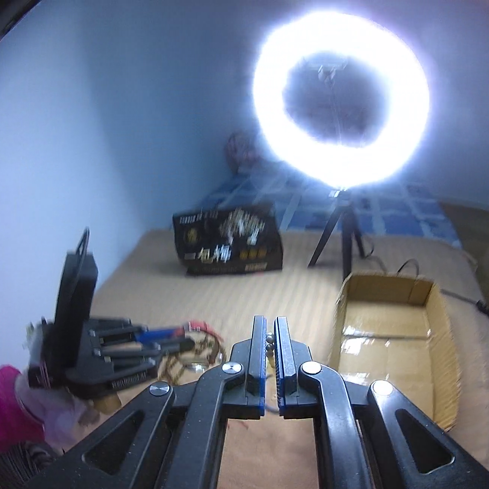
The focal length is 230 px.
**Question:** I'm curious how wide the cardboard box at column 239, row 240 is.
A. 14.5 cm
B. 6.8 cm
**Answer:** A

